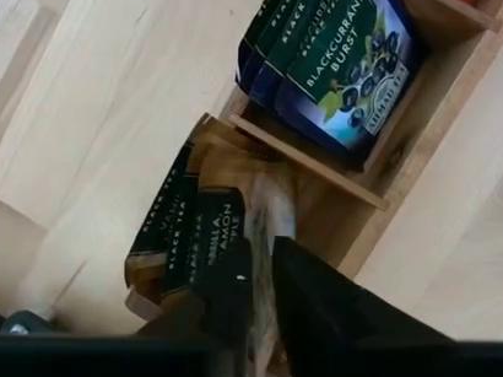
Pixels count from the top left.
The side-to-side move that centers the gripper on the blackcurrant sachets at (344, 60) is 0.040 metres to the right.
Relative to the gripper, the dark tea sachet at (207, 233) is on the left.
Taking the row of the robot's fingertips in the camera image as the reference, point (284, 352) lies below it.
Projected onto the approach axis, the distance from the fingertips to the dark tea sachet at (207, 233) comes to 0.024 metres.
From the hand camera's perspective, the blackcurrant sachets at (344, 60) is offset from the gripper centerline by 0.049 metres up.
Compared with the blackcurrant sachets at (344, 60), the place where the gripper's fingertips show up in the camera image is lower.
